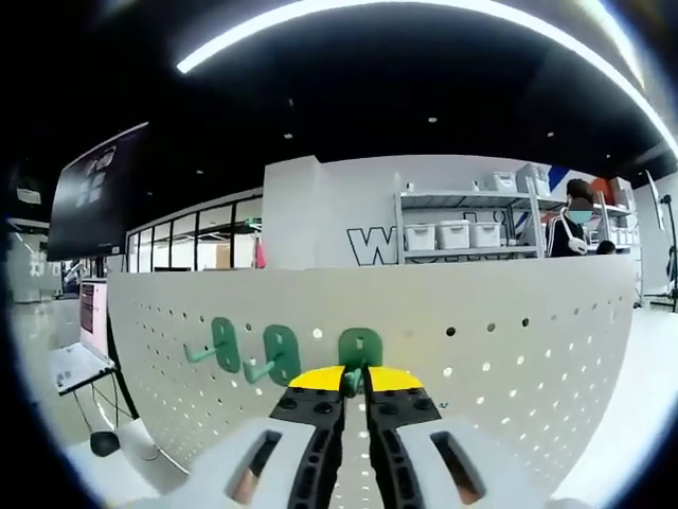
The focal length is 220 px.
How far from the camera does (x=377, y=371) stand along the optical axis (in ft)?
0.338

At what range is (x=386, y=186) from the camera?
8.400 feet

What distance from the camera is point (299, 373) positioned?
0.130m

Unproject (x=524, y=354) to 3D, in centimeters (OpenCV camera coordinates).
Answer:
(11.2, 6.1, 10.3)

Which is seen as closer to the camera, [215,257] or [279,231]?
[279,231]

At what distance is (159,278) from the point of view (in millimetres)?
161

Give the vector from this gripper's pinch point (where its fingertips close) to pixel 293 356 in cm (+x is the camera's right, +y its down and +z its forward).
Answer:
(-4.8, 0.6, 0.3)

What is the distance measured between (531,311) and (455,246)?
1.994 m

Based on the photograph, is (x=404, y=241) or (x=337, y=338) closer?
(x=337, y=338)

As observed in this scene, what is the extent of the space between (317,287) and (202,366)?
135mm

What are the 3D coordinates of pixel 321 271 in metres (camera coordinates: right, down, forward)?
(-0.017, 0.007, 0.129)

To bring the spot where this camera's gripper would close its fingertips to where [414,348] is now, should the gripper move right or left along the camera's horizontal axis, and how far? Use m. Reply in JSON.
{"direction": "right", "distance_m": 0.025}

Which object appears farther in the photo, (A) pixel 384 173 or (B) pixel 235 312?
(A) pixel 384 173

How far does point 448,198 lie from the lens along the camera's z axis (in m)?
2.066

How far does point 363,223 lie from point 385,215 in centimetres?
26.4

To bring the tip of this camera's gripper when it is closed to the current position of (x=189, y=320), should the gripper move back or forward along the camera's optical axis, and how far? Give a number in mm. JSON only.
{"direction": "forward", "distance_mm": 23}

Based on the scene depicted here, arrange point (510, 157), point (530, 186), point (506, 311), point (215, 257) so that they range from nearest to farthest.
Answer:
1. point (506, 311)
2. point (530, 186)
3. point (510, 157)
4. point (215, 257)

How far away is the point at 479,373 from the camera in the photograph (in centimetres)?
10.9

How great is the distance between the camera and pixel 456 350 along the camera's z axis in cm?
11.3

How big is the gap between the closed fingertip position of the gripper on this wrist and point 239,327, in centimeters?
9.1

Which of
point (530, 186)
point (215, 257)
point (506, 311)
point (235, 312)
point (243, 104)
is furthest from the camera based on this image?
point (215, 257)

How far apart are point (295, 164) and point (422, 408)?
301.0 cm

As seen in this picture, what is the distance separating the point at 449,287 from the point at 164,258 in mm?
5626

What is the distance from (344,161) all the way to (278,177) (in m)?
0.894

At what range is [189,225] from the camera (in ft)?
11.902

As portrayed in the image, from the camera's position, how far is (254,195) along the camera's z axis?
321.5 centimetres

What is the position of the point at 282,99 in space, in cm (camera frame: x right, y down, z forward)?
(-75.0, -174.3, 187.9)
